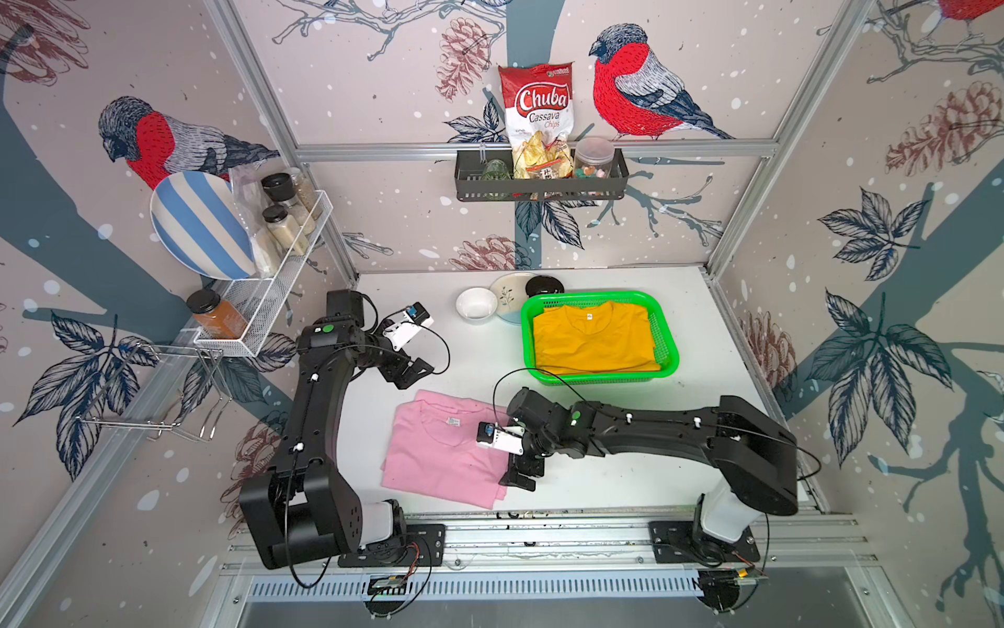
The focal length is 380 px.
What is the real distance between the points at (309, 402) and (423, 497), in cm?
44.7
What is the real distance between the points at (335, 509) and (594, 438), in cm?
35.5
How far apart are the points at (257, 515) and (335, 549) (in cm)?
9.1
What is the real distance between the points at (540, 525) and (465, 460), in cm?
20.5
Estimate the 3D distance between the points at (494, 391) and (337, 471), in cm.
34.1
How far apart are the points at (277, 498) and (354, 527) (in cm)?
9.4
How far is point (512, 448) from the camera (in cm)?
71.0
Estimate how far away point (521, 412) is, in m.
0.644
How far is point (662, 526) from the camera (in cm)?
76.1
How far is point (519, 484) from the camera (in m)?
0.706
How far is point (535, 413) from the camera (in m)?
0.635
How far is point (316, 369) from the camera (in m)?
0.510
